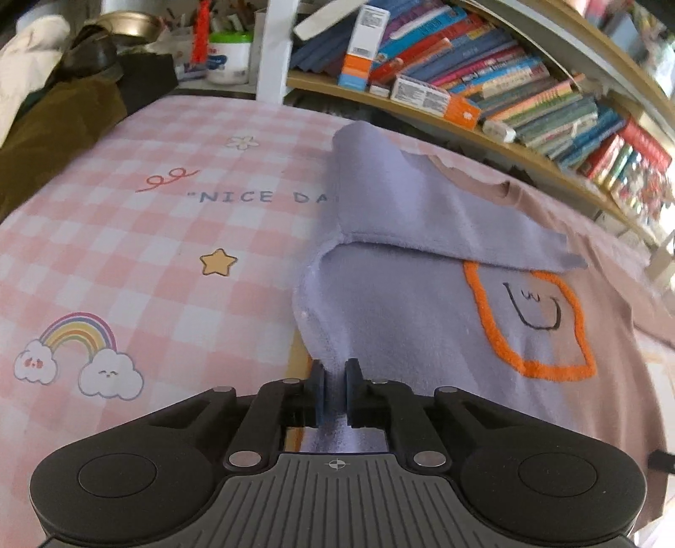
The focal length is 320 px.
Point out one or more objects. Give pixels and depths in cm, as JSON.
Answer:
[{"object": "bookshelf", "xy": [485, 84], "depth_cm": 41.3}, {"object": "pink checked tablecloth", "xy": [148, 253], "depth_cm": 19.5}]

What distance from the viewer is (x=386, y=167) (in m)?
0.274

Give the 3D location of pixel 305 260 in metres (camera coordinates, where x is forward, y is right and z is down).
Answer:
(0.203, -0.022, -0.020)

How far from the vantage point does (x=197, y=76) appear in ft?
1.434

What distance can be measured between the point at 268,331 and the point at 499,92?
55.7 cm

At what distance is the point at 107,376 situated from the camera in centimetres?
13.7

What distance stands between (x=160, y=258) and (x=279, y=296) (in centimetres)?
9.1

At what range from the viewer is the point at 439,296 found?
212 millimetres

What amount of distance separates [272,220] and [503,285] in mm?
200

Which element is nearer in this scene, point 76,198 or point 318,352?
point 318,352

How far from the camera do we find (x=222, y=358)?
0.163 metres

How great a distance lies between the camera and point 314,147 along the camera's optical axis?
13.29 inches

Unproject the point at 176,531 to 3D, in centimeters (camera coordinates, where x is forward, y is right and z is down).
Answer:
(3.6, -2.7, 4.0)

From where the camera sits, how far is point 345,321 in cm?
17.9

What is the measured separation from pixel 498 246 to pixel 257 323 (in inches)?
8.77

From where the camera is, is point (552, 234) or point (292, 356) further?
point (552, 234)

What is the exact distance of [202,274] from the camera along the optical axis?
19.5 cm

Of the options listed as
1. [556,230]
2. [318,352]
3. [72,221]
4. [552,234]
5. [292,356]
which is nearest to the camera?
[318,352]
